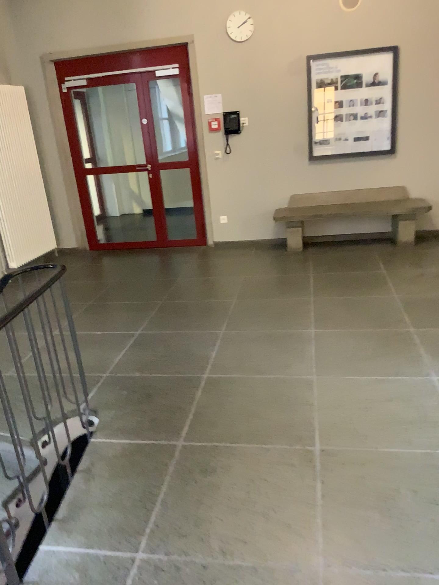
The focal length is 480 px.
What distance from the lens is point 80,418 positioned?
2.35 m

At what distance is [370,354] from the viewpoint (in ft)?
10.4

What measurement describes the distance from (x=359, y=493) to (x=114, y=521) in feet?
3.39

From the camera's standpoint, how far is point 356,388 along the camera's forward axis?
9.20 feet

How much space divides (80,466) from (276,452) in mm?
965

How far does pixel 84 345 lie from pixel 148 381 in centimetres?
83

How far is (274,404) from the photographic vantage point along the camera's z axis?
8.97ft

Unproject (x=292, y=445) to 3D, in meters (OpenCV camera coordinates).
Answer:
(0.36, 0.78, 2.38)

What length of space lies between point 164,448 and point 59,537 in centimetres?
65

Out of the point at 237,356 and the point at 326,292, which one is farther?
the point at 326,292

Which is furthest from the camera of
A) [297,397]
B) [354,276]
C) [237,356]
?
[354,276]

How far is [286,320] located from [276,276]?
1044 mm

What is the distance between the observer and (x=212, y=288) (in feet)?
15.3

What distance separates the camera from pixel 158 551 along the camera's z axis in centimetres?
187

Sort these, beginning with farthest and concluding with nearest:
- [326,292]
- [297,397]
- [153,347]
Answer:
[326,292] > [153,347] > [297,397]

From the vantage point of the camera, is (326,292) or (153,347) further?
(326,292)

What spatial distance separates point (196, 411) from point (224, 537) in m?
0.90

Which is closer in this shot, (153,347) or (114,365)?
(114,365)

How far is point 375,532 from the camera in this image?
6.09 feet

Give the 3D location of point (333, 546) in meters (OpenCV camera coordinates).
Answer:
(0.43, 0.98, 1.82)

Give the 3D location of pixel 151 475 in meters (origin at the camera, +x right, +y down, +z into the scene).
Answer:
(-0.32, 0.89, 2.28)

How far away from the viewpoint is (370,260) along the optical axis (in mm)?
4891

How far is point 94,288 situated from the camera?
4969 millimetres
